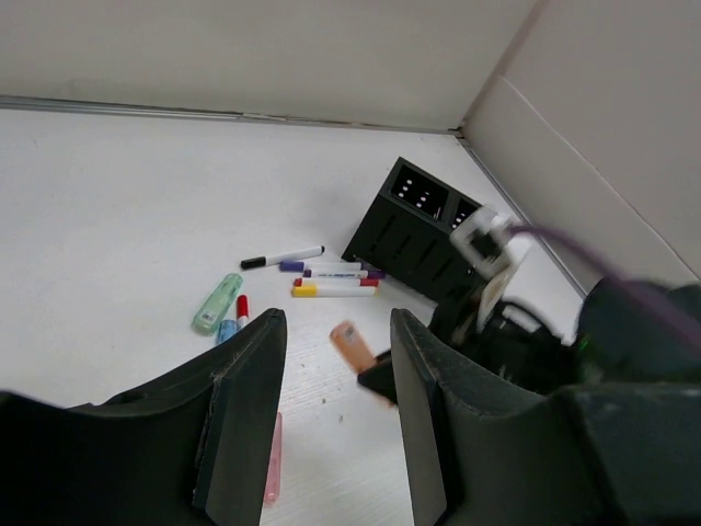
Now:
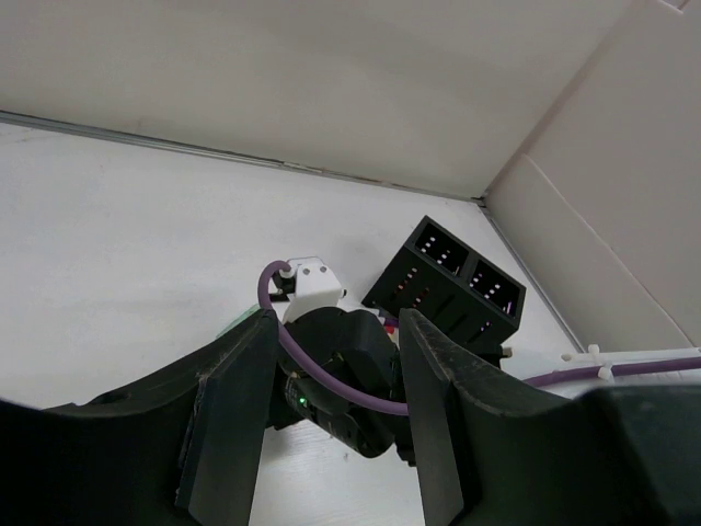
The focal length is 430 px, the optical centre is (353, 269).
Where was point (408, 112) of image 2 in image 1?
[370, 42]
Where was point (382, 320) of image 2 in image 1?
[365, 273]
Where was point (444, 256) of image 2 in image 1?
[423, 199]
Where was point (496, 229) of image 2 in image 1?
[477, 161]
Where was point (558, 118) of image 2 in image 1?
[534, 32]
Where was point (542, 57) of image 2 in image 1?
out of view
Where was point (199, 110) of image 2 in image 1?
[137, 64]
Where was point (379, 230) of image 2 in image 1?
[353, 177]
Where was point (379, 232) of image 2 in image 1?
[354, 179]
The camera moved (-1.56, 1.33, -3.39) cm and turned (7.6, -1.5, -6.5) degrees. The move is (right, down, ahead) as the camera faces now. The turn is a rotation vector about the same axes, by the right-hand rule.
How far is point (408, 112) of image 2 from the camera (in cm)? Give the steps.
Match in image 1: (370, 42)
Lens distortion: small
Corrected for the turn = (370, 42) rotated by (-7.6, 1.5, 6.5) degrees = (401, 114)
Parallax in x = 401 − 408 = -7 px, too small to triangulate
Estimated depth ≈ 83.8 cm
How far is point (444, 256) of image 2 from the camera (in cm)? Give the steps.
Match in image 1: (423, 199)
Lens distortion: small
Corrected for the turn = (423, 199) rotated by (-7.6, 1.5, 6.5) degrees = (438, 265)
Parallax in y = 265 − 256 = 9 px, too small to triangulate
Estimated depth ≈ 65.3 cm
